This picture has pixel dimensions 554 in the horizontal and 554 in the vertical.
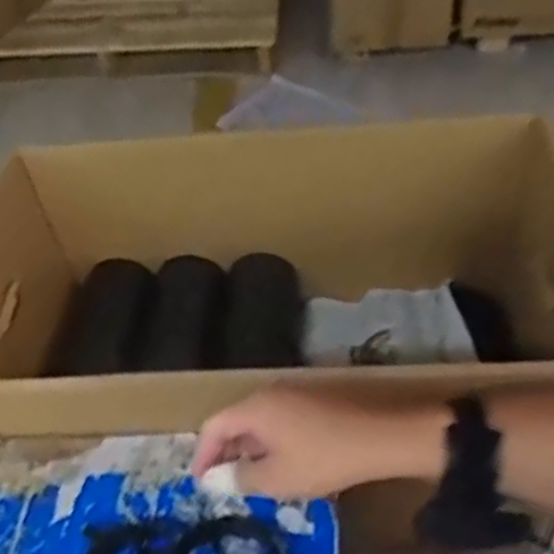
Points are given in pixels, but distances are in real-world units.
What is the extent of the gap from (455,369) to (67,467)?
14.41 inches

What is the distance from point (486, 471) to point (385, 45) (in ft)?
7.53

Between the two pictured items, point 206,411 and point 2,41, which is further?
point 2,41

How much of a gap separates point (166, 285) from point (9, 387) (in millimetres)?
407

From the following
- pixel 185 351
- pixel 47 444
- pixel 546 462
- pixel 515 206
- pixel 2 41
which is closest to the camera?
pixel 546 462

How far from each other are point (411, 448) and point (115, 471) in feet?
1.04

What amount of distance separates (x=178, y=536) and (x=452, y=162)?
1.826 feet

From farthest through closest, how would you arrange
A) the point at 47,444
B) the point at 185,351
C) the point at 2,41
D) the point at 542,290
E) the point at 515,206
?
1. the point at 2,41
2. the point at 185,351
3. the point at 515,206
4. the point at 542,290
5. the point at 47,444

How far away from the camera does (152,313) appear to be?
41.94 inches

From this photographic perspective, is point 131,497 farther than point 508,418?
Yes

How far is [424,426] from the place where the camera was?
46.4 centimetres

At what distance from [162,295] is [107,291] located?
78 mm

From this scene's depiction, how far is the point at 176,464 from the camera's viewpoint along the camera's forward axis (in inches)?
26.35

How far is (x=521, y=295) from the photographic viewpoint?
35.46 inches

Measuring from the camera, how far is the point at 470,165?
0.91 meters

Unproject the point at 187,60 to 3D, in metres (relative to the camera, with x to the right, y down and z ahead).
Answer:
(-0.308, -0.750, 2.636)

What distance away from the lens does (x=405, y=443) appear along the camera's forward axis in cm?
46.6

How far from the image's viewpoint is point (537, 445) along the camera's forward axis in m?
0.46

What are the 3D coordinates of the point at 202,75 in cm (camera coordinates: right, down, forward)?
(-25.8, -70.1, 264.0)

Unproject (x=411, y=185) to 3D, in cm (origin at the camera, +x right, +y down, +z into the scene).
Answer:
(17.7, -11.8, 96.5)

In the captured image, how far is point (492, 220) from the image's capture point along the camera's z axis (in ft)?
3.30

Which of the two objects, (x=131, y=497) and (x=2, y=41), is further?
(x=2, y=41)

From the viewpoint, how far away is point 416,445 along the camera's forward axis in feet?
1.52
